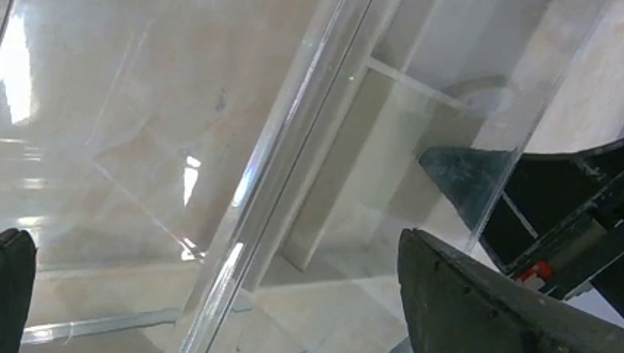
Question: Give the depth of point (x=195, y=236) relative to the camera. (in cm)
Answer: 27.8 centimetres from the camera.

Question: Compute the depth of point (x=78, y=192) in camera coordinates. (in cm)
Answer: Estimated at 21.6 centimetres.

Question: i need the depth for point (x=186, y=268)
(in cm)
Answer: The camera is 28.4 centimetres from point (x=186, y=268).

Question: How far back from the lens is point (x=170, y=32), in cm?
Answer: About 21.3 centimetres from the camera.

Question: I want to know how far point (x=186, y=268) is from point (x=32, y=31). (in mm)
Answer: My estimate is 141 millimetres.

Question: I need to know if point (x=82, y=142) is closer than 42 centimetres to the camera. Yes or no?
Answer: yes

